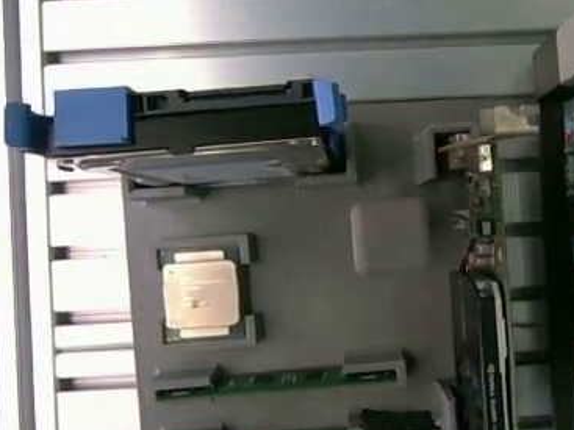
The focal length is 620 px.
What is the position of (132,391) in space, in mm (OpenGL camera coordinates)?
(-92, -107, -388)

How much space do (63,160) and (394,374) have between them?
0.21 meters

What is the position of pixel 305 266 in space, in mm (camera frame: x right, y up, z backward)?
(12, -31, -371)

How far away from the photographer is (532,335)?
1.193 feet

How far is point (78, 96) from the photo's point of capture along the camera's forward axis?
22.8cm

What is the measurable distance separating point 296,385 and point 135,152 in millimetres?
180

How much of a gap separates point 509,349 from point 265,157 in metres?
0.15

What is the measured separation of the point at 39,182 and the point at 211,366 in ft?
0.51

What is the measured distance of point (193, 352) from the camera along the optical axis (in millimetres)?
376

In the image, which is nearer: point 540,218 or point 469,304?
point 469,304

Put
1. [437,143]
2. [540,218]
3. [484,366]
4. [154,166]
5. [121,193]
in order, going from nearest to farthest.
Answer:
[154,166]
[484,366]
[437,143]
[540,218]
[121,193]

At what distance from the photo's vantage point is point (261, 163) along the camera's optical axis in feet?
0.91

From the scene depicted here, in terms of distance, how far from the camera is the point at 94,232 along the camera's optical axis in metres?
0.39

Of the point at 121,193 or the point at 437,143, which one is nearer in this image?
the point at 437,143

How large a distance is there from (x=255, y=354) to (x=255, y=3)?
0.21 meters

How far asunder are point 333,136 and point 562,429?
0.24 m

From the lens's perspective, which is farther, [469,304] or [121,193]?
[121,193]

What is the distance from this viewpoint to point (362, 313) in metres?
0.37

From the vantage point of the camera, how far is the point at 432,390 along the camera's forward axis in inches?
14.21

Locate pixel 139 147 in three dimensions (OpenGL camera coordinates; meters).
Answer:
(-0.053, 0.024, -0.231)

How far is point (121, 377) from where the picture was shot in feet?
1.28

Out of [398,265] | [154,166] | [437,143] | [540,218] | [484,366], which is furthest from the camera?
[540,218]

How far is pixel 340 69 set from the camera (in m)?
0.38
